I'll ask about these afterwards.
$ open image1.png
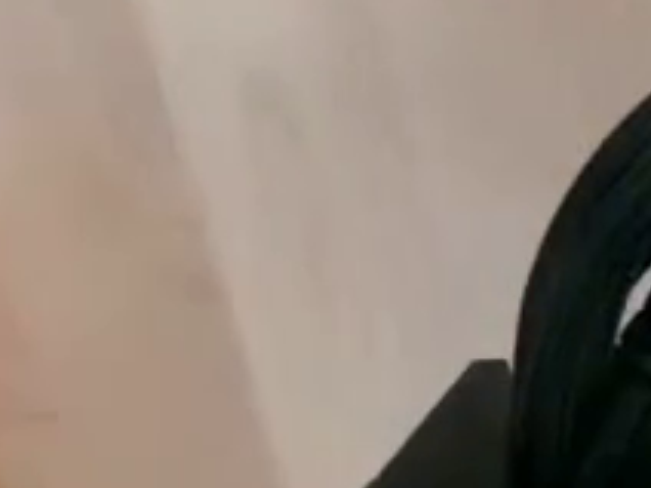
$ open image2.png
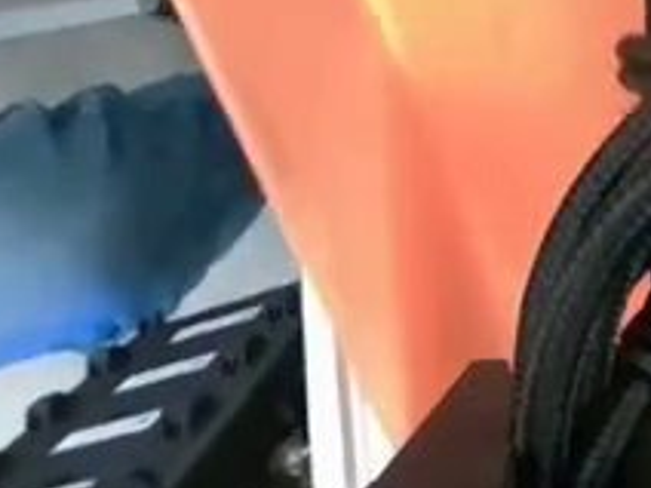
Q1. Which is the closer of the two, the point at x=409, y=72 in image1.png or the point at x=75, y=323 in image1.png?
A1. the point at x=409, y=72 in image1.png

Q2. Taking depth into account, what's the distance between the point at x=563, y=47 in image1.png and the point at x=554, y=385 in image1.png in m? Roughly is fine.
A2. about 0.11m

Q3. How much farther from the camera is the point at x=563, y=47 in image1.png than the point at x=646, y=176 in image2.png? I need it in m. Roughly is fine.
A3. 0.09m

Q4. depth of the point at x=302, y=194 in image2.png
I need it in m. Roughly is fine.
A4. about 0.16m

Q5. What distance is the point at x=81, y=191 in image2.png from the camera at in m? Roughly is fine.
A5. about 0.51m

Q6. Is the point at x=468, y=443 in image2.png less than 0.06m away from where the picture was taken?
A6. no

